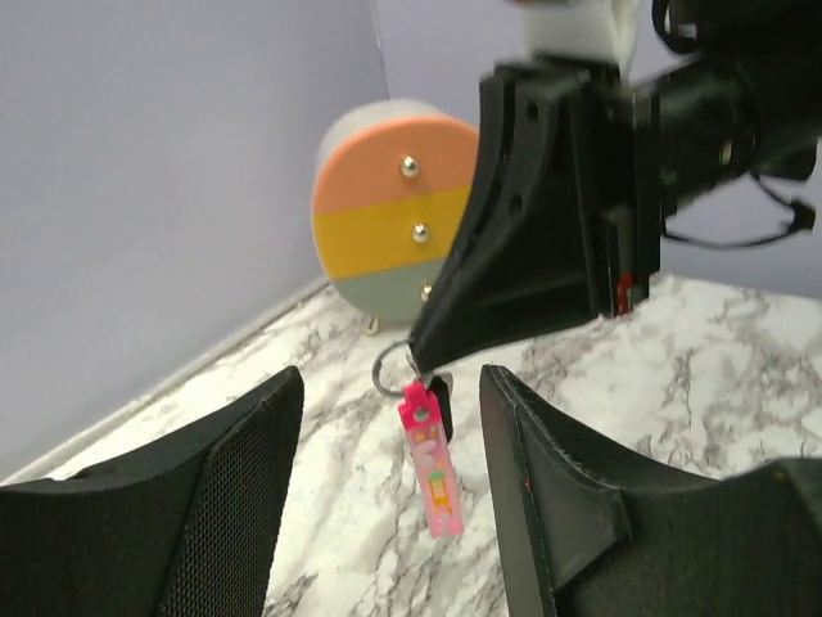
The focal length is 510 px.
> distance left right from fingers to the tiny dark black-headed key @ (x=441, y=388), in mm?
right by 19 millimetres
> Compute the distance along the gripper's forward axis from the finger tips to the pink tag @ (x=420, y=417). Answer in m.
0.030 metres
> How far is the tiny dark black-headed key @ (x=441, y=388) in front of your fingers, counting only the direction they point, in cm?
4.1 centimetres
